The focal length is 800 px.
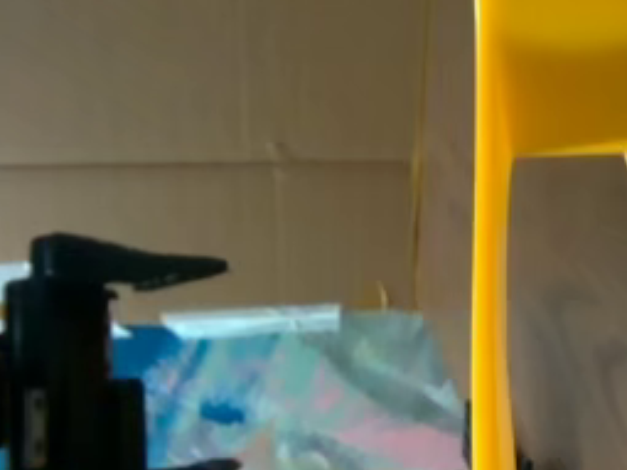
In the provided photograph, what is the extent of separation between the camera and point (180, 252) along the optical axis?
106.0 centimetres

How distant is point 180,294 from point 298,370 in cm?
19.4

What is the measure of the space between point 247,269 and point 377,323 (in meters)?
0.19

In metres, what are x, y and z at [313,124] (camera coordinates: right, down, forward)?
(0.005, -0.136, 1.013)

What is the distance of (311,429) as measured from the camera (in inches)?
46.21

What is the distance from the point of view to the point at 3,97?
98.6 cm

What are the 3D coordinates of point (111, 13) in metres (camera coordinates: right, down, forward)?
(-0.216, -0.245, 0.957)

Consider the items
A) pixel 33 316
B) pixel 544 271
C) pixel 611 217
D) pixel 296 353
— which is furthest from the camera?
pixel 296 353

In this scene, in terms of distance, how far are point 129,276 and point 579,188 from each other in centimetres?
27.3

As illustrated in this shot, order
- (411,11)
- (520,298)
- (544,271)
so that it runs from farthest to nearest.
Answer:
1. (411,11)
2. (520,298)
3. (544,271)

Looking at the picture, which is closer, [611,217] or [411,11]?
[611,217]

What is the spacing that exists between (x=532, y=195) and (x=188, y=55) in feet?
1.73

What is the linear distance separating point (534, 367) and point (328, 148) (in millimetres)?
504

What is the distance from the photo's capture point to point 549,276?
1.807 ft

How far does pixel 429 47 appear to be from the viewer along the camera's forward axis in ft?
3.11

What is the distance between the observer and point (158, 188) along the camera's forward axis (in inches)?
40.67

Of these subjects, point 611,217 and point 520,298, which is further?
point 520,298

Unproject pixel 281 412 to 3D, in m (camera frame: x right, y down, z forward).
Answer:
(-0.041, 0.253, 1.161)

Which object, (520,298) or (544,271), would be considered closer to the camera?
(544,271)

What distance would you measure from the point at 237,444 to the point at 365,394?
19.5 cm

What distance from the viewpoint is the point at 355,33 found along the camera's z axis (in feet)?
3.20

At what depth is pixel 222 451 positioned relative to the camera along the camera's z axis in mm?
1178

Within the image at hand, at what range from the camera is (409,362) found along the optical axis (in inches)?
45.06
